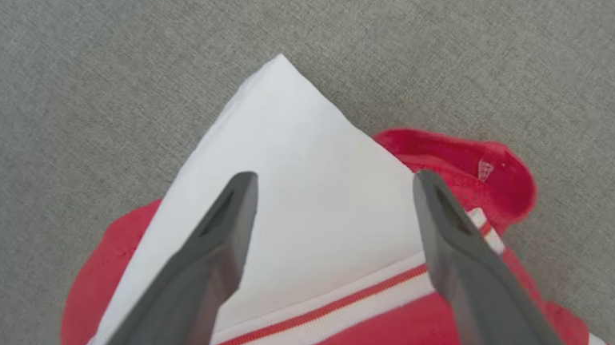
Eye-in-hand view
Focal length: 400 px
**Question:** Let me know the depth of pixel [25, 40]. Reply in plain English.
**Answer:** Pixel [25, 40] is at a depth of 7.3 inches.

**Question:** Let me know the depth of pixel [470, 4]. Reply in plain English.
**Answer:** Pixel [470, 4] is at a depth of 6.4 inches.

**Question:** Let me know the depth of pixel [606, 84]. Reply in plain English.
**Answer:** Pixel [606, 84] is at a depth of 6.1 inches.

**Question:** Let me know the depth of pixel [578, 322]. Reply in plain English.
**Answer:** Pixel [578, 322] is at a depth of 5.7 inches.

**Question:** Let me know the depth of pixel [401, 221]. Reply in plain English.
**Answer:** Pixel [401, 221] is at a depth of 5.4 inches.

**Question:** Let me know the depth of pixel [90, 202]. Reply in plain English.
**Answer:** Pixel [90, 202] is at a depth of 7.2 inches.

